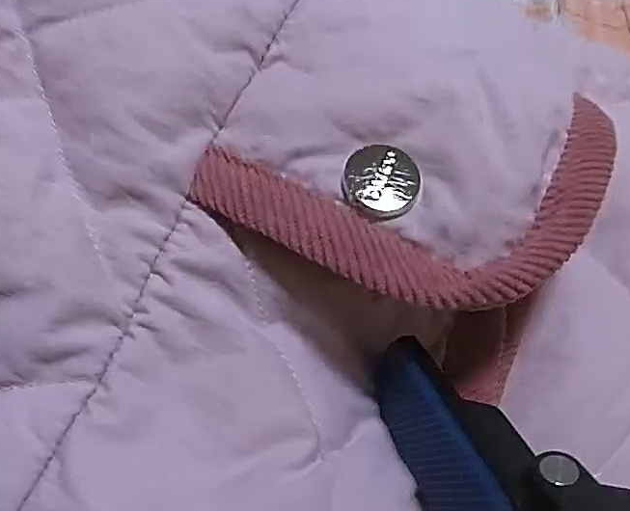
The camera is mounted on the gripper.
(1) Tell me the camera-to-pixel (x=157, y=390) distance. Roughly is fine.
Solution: Approximately 4 inches.
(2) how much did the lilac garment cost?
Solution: can't tell from the photo
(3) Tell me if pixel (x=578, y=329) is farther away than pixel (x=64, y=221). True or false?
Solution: True.
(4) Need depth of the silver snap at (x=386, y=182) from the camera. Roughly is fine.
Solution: Close to 4 inches.
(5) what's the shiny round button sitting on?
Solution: the flap with ribbed pink trim
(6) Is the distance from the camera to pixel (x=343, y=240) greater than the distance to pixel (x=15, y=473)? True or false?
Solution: True.
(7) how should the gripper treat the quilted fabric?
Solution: pinch gently, don't snag the stitching
